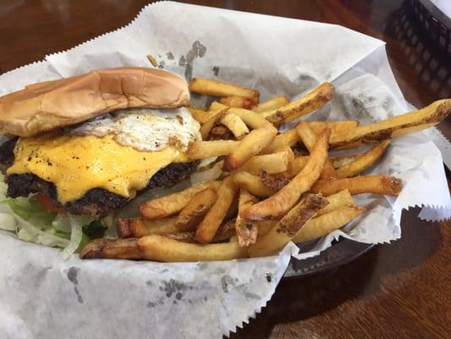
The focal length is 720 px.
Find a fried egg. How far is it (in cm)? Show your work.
Position in the image: (143, 128)
Edge pixels: (67, 128), (199, 130)
Apparent size = sqrt((199 - 67)^2 + (130 - 128)^2) = 132 px
Real size ≈ 7.6 cm
Depth = focal length * real size / apparent size = 720 * 7.6 / 132 = 41.5 cm
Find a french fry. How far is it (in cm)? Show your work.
Position in the image: (161, 249)
Edge pixels: (83, 247), (245, 252)
Apparent size = sqrt((245 - 83)^2 + (252 - 247)^2) = 162 px
Real size ≈ 8.3 cm
Depth = focal length * real size / apparent size = 720 * 8.3 / 162 = 36.9 cm
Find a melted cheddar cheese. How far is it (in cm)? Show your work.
Position in the image: (90, 163)
Edge pixels: (15, 160), (186, 160)
Apparent size = 186 - 15 = 171 px
Real size ≈ 9.4 cm
Depth = focal length * real size / apparent size = 720 * 9.4 / 171 = 39.6 cm
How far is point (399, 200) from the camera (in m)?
0.382
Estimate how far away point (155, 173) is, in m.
0.403
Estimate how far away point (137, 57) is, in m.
0.497
